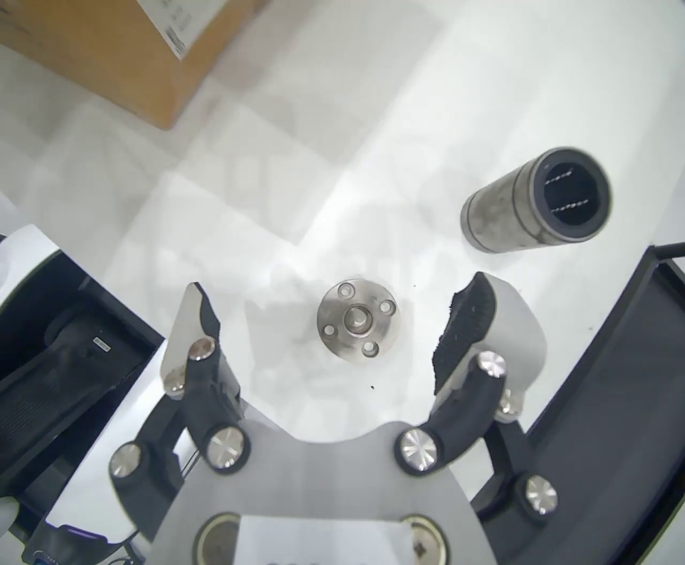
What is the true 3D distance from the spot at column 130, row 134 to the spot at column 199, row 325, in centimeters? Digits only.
20.3

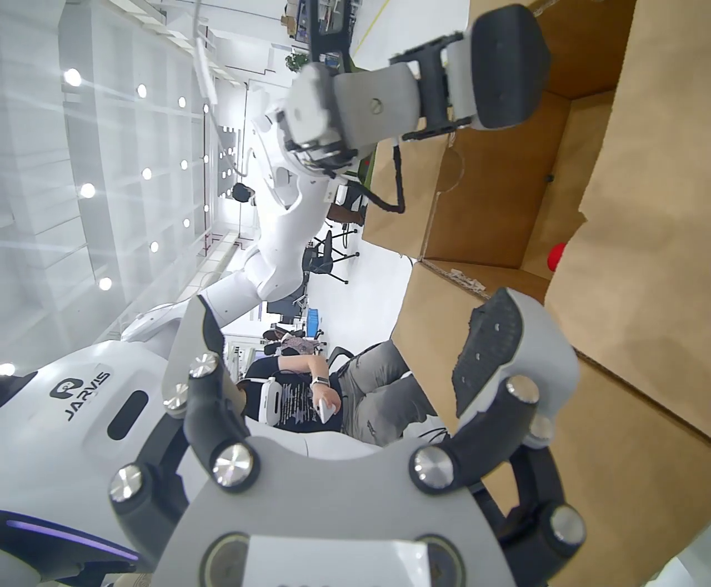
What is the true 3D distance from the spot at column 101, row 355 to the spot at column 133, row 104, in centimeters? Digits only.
529.3

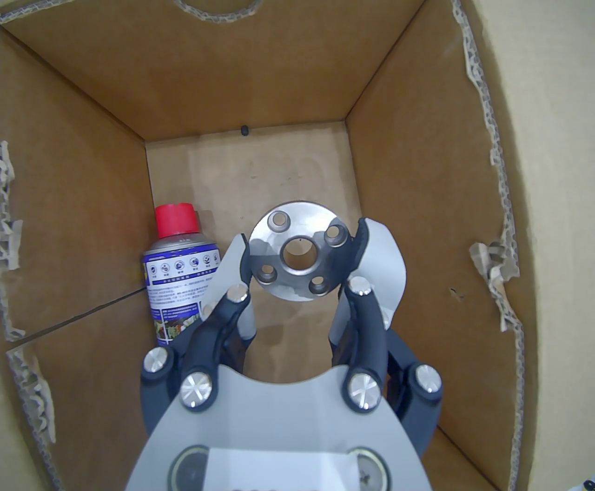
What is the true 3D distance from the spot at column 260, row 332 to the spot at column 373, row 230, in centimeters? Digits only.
18.6

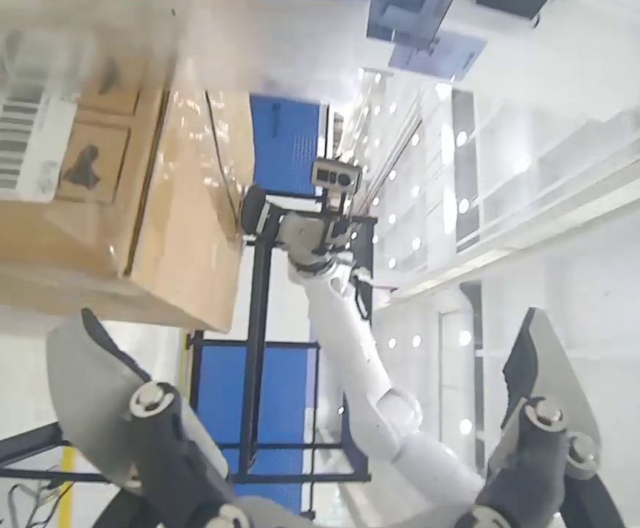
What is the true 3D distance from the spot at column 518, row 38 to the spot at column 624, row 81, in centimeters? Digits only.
149.6

